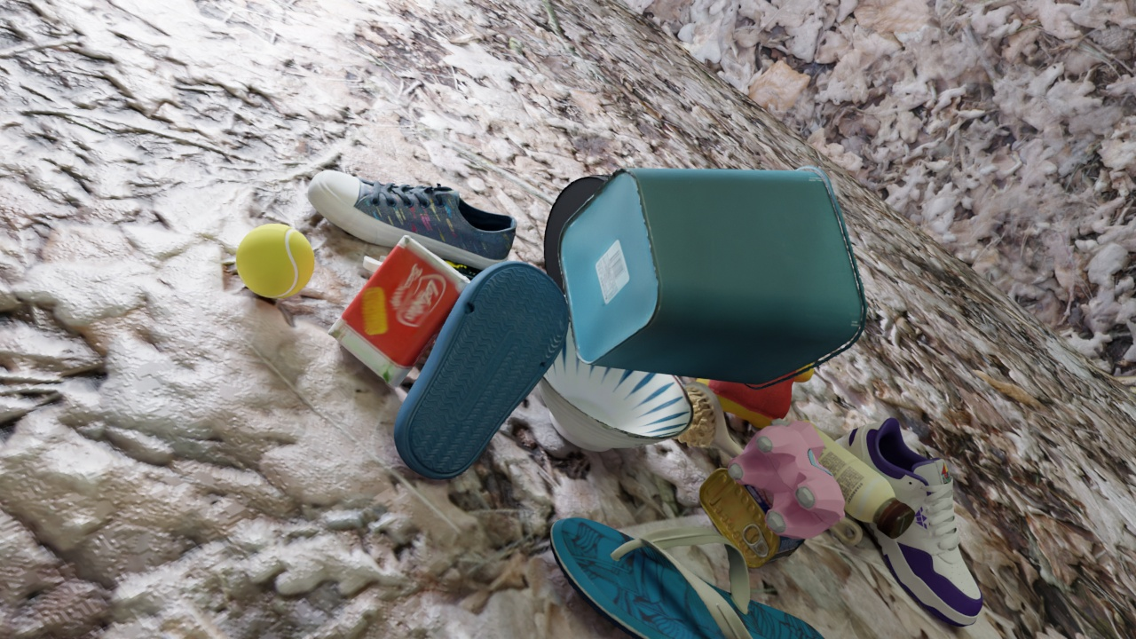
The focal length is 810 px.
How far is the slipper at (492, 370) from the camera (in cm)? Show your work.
Edges: (541, 270), (419, 474)
Actual size parallel to the image plane ≈ 20.3 cm
Size in the image = √((541 − 419)² + (474 − 270)²) = 238 px
Distance = focal length × actual size ÷ size in the image = 810 × 20.3 ÷ 238 = 69.1 cm
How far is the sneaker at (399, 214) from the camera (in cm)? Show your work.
Edges: (308, 190), (513, 240)
Actual size parallel to the image plane ≈ 23.3 cm
Size in the image = √((513 − 308)² + (240 − 190)²) = 211 px
Distance = focal length × actual size ÷ size in the image = 810 × 23.3 ÷ 211 = 89.4 cm
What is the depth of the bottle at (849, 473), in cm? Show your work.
Edges: (799, 422), (903, 533)
Actual size parallel to the image plane ≈ 17.3 cm
Size in the image = √((903 − 799)² + (533 − 422)²) = 152 px
Distance = focal length × actual size ÷ size in the image = 810 × 17.3 ÷ 152 = 92.2 cm
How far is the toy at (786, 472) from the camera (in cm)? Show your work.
Edges: (758, 431), (829, 528)
Actual size parallel to the image plane ≈ 11.8 cm
Size in the image = √((829 − 758)² + (528 − 431)²) = 120 px
Distance = focal length × actual size ÷ size in the image = 810 × 11.8 ÷ 120 = 79.7 cm
